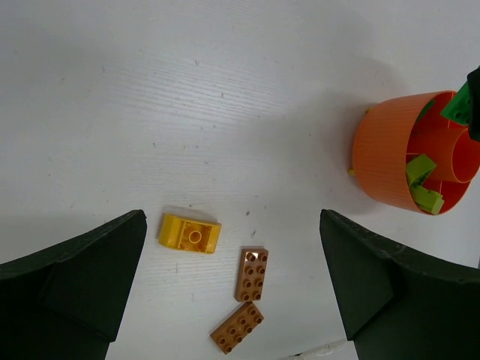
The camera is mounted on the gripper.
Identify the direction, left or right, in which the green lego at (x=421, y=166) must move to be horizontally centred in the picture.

left

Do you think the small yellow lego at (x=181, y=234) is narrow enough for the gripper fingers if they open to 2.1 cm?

no

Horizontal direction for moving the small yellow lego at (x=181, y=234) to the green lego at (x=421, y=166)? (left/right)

right

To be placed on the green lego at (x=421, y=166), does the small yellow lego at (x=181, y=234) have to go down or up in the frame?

up

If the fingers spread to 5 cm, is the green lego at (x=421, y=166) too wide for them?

no

